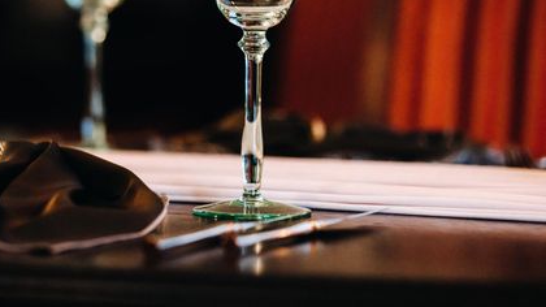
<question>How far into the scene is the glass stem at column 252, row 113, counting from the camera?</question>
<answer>106.6 centimeters</answer>
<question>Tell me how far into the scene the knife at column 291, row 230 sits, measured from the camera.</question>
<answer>101.7 centimeters</answer>
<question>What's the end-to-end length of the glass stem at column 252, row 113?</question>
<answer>9.3 centimeters</answer>
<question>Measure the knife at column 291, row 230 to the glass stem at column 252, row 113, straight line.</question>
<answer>8.0 centimeters</answer>
